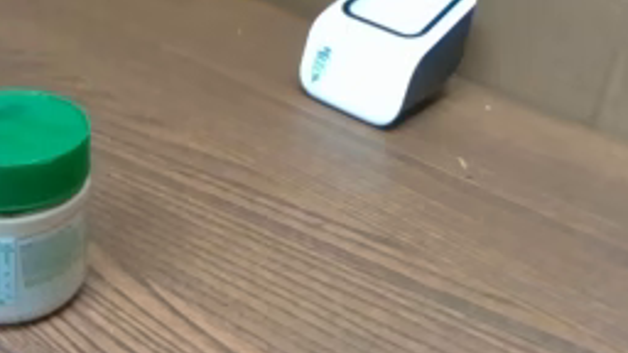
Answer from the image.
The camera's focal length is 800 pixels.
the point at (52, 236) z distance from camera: 35cm.
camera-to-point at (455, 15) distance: 58cm.
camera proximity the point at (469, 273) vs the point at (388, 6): The point at (469, 273).
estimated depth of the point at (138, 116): 54cm.
